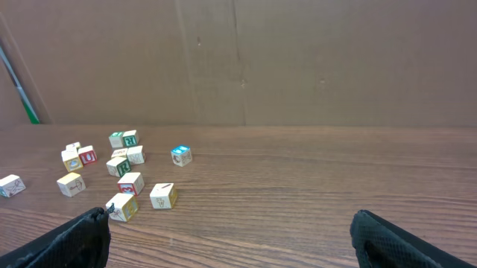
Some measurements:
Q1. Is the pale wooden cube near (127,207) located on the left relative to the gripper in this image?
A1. Yes

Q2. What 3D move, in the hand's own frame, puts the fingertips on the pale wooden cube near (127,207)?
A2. 16.7 centimeters left, then 18.4 centimeters down, then 21.3 centimeters forward

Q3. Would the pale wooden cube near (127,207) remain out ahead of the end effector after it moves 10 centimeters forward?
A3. Yes

